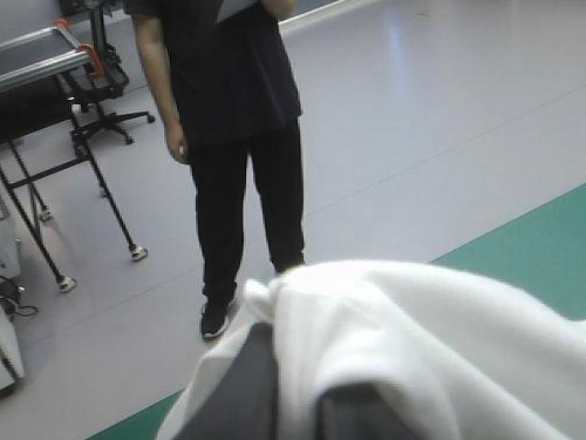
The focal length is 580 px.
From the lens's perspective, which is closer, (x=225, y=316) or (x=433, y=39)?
(x=225, y=316)

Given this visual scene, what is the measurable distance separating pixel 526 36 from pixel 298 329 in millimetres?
4421

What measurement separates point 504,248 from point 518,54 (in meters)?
3.24

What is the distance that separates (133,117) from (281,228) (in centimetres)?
281.2

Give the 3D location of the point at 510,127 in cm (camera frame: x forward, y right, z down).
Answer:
(298.4, 111.6, -47.7)

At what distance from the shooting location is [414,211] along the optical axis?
2.53 m

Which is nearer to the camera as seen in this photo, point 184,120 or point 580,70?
point 184,120

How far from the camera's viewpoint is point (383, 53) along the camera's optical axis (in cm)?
450.5

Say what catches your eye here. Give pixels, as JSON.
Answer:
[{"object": "T-shirt", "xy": [450, 345]}]

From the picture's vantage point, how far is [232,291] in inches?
86.74

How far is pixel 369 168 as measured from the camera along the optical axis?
9.745ft

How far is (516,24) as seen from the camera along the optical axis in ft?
14.14

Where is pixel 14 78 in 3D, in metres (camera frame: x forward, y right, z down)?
(2.437, -1.164, -0.595)

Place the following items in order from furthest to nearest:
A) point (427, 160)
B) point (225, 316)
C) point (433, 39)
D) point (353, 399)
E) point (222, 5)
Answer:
point (433, 39), point (427, 160), point (225, 316), point (222, 5), point (353, 399)

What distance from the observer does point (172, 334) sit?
7.382 feet

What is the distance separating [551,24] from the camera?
4.13 meters

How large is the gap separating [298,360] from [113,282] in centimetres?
274.0

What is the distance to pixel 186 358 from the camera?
2110 millimetres
